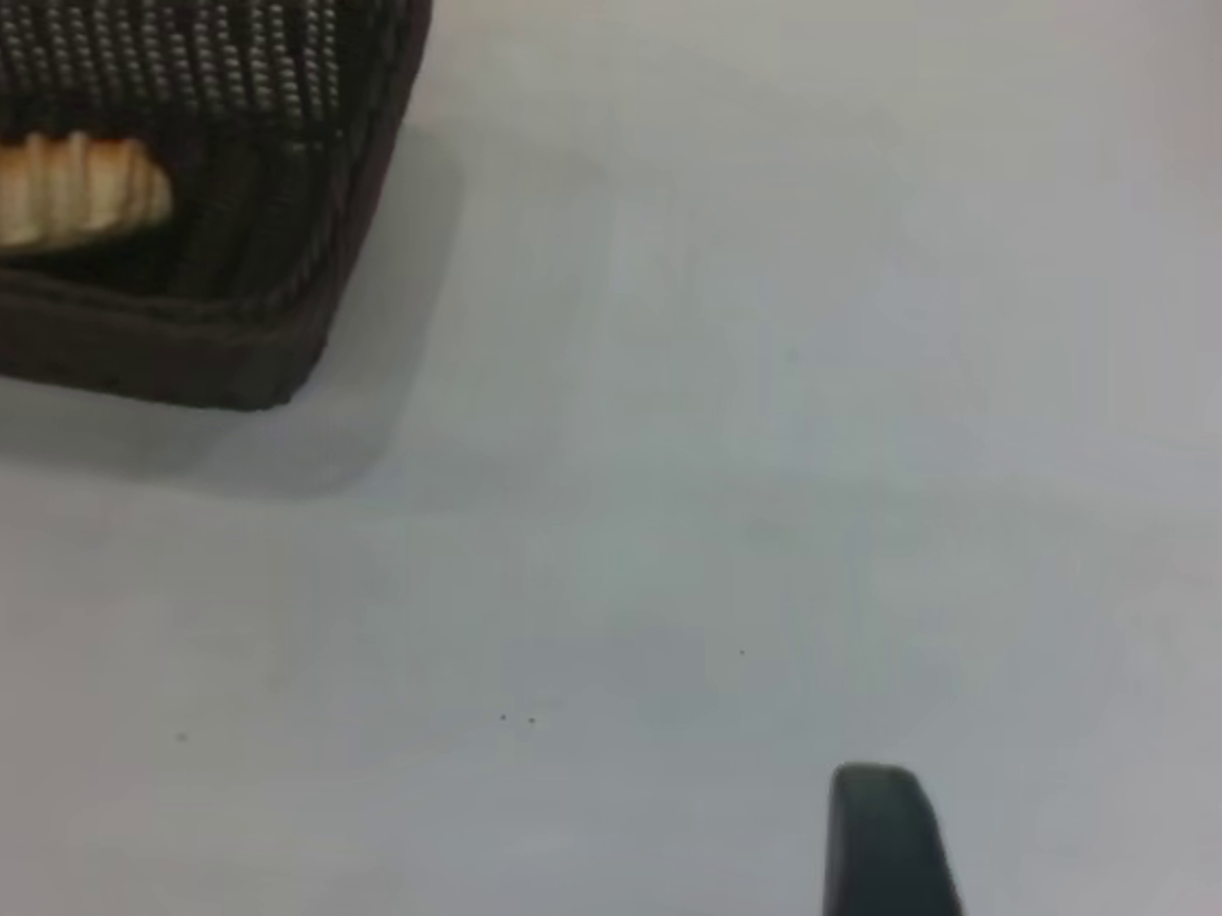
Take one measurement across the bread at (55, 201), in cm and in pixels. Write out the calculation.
True size: about 4.3 cm
Endpoints: (53, 138), (58, 249)
Size in pixels = sqrt((58 - 53)^2 + (249 - 138)^2) = 111 px
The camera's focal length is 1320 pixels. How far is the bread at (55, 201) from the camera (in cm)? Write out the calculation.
Distance from the camera = focal length * true size / size in pixels = 1320 * 4.3 / 111 = 51.1 cm
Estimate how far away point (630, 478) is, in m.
0.514
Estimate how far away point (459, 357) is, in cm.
54.1
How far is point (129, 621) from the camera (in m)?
0.471
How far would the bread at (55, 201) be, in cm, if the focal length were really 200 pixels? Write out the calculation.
Distance from the camera = focal length * true size / size in pixels = 200 * 4.3 / 111 = 7.7 cm
